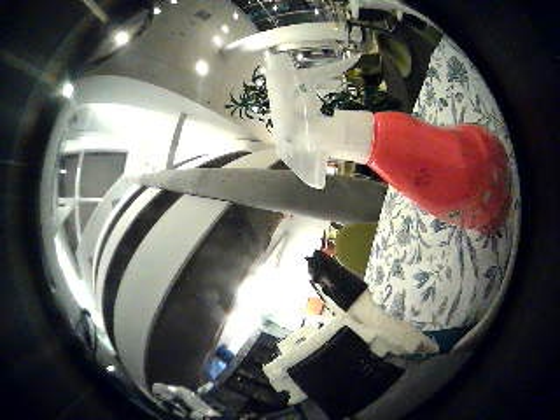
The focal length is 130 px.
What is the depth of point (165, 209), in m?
2.714
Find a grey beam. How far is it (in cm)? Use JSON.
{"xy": [245, 184], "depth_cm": 181.5}
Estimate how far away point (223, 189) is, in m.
1.976
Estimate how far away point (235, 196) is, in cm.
192.8
